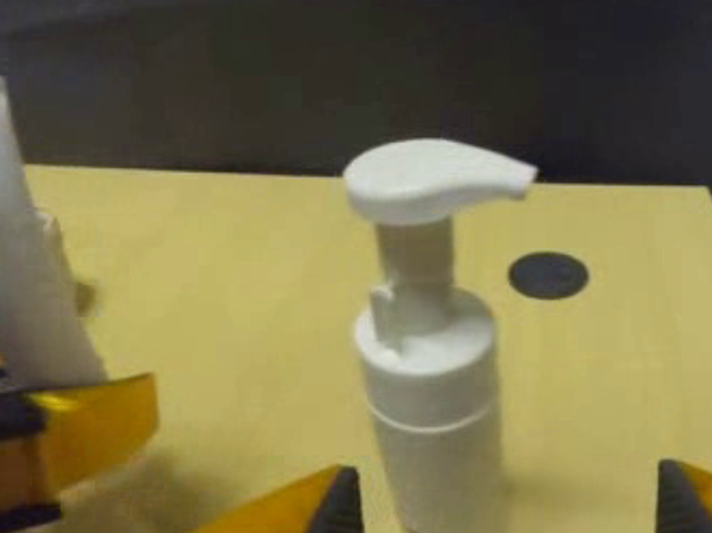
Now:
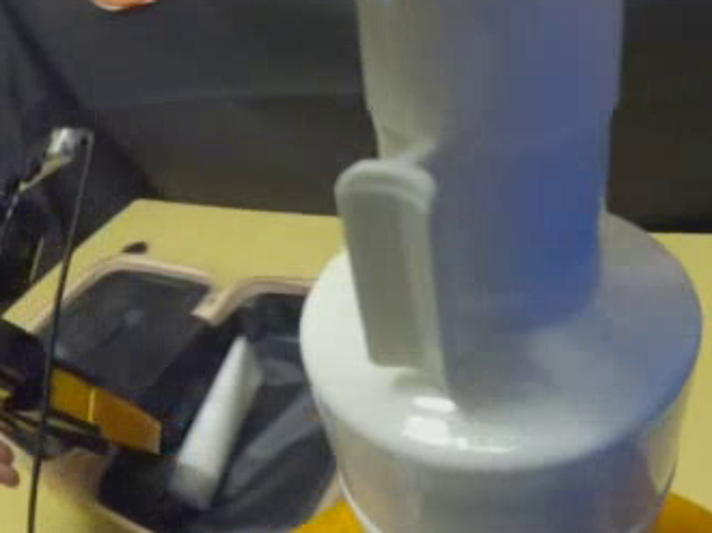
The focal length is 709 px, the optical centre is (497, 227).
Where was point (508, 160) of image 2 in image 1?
moved
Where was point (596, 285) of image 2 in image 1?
moved
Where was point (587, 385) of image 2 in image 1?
moved
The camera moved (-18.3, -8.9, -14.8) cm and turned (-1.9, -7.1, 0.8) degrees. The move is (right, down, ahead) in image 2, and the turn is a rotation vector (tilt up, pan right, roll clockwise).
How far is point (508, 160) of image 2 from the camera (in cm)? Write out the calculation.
In image 1: it moved, so can't triangulate
Estimated depth ≈ 6.1 cm
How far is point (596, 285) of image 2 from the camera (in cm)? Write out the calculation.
In image 1: it moved, so can't triangulate
Estimated depth ≈ 7.8 cm
